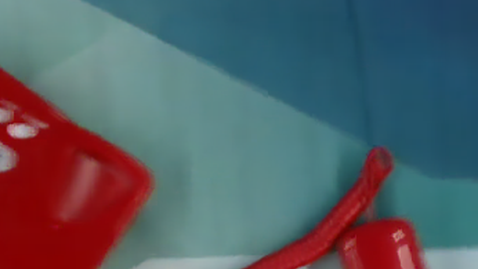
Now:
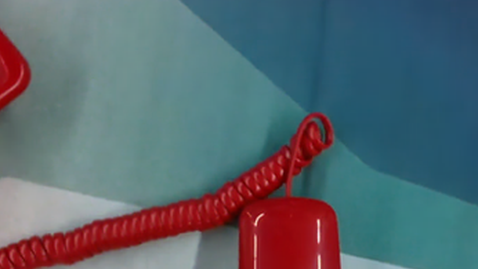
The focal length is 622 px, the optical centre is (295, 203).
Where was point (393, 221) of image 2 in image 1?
[455, 214]
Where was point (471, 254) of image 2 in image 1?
out of view
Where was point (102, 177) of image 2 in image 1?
[221, 240]
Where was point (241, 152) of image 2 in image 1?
[322, 192]
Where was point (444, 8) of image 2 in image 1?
[454, 33]
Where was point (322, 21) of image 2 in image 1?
[360, 69]
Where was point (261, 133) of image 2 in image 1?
[335, 172]
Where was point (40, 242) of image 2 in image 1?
out of view
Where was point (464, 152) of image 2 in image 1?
out of view
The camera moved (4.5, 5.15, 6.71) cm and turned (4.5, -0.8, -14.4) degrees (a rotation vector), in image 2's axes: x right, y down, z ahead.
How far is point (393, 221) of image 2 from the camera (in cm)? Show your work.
Match in image 1: (455, 214)
Lens distortion: small
Corrected for the turn = (455, 214) rotated by (-4.5, 0.8, 14.4) degrees = (451, 304)
Shift in y = 304 - 221 = 83 px
Pixels from centre = 304 - 203 = 101 px
Depth = (focal length * move down - pixels from centre * move ahead) / shift = (622 * 5.15 - 101 * 6.71) / 83 = (3203.3 - 677.71) / 83 = 2525.59 / 83 = 30.4 cm
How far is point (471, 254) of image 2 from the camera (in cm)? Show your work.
Match in image 1: out of view, so can't triangulate
Depth ≈ 30.4 cm
